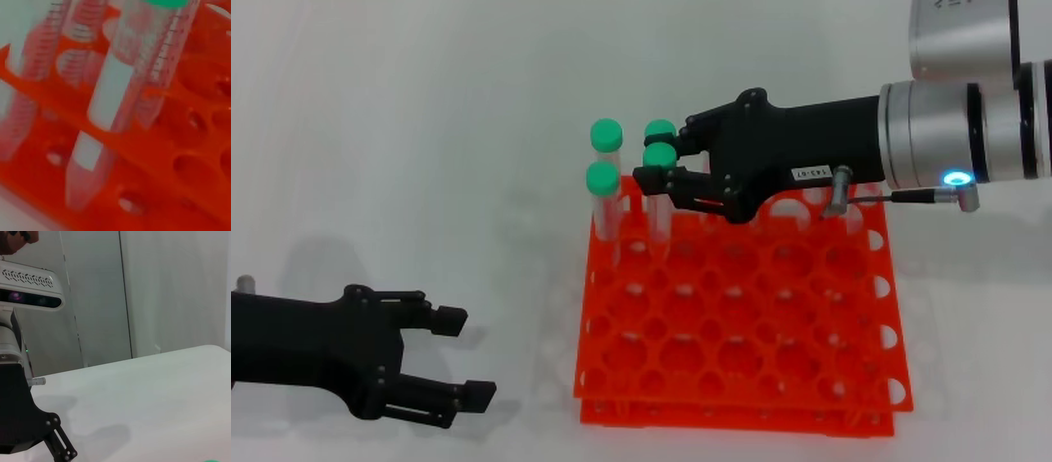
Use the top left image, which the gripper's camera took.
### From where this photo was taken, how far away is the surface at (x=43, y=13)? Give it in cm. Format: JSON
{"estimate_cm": 23.9}

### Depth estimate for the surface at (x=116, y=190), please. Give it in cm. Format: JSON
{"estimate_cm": 29.5}

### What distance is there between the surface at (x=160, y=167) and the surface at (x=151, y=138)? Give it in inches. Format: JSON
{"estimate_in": 0.6}

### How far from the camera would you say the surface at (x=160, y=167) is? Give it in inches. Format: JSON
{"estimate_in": 9.5}

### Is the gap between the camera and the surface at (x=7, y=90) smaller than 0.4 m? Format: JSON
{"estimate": true}

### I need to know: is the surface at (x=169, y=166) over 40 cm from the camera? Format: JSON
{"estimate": false}

